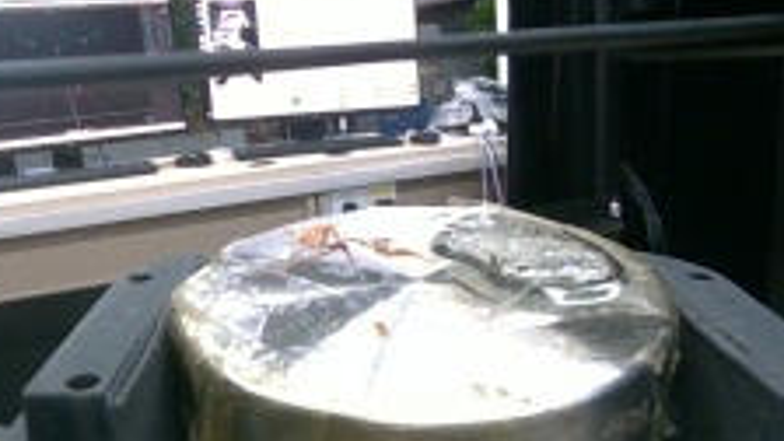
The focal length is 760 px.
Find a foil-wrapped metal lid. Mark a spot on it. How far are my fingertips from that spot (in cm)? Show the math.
Where the fingertips would meet: pixel (416, 303), depth ~ 11.4 cm
Foil-wrapped metal lid: pixel (428, 348), depth ~ 7.7 cm
Ahead = object depth - fingertip depth = 7.7 - 11.4 = -3.7 cm
Right of the fingertips ~ -0.2 cm
Down from the fingertips ~ 0.2 cm
Distance = sqrt(ahead**2 + right**2 + down**2) = sqrt((-3.7)**2 + (-0.2)**2 + 0.2**2) = 3.7 cm
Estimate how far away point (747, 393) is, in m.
0.07
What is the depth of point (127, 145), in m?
1.85
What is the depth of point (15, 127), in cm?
173.4
